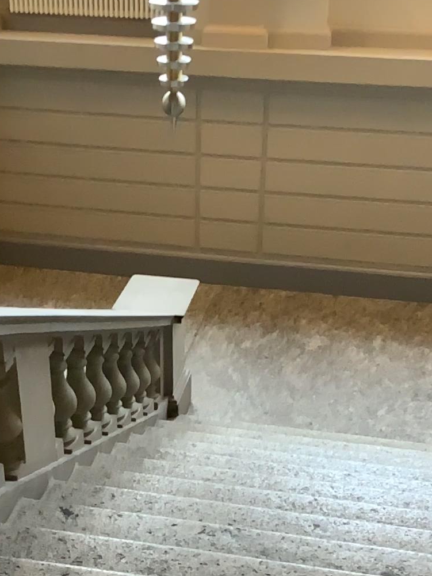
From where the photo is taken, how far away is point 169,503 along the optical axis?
377 cm

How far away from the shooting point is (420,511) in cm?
399

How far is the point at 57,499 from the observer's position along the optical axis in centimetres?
360

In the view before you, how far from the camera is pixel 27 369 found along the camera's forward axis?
358 centimetres

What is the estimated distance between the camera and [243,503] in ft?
12.8
